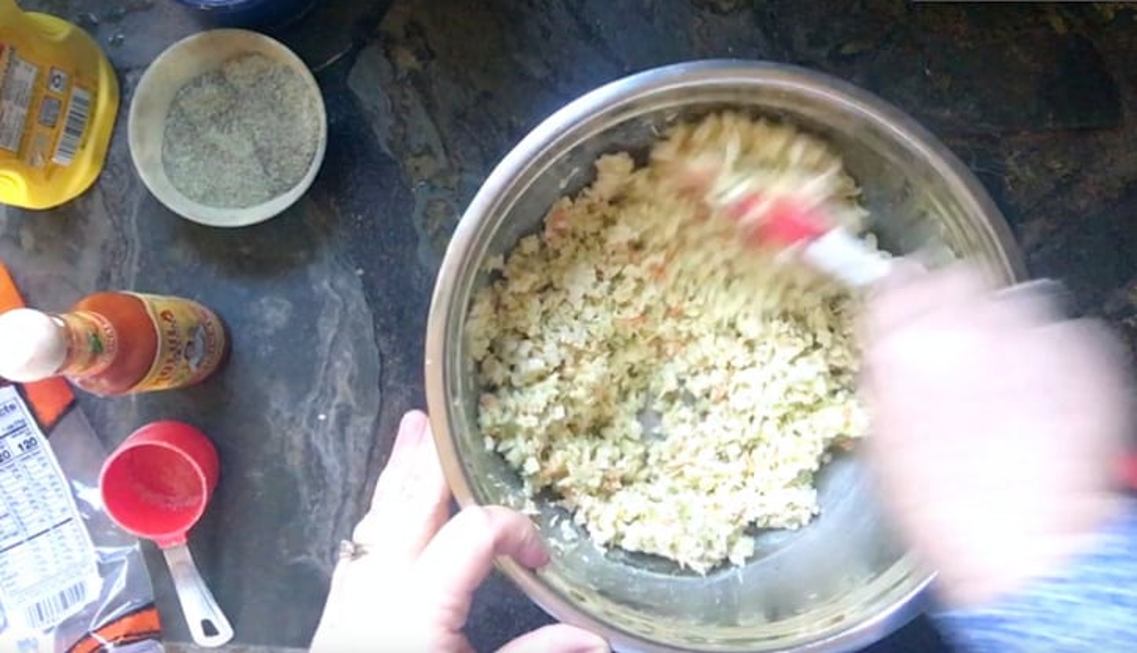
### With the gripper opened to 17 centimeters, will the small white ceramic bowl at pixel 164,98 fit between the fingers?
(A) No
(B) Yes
B

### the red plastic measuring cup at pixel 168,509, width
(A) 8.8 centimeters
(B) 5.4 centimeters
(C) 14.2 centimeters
B

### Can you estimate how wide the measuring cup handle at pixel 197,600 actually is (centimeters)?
1.7 centimeters

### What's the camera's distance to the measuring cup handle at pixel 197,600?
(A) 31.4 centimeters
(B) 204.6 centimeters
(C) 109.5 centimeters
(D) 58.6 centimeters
C

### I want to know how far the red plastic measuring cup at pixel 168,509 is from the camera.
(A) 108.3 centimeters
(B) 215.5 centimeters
A

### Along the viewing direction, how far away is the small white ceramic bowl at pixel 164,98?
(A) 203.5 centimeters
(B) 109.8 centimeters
B

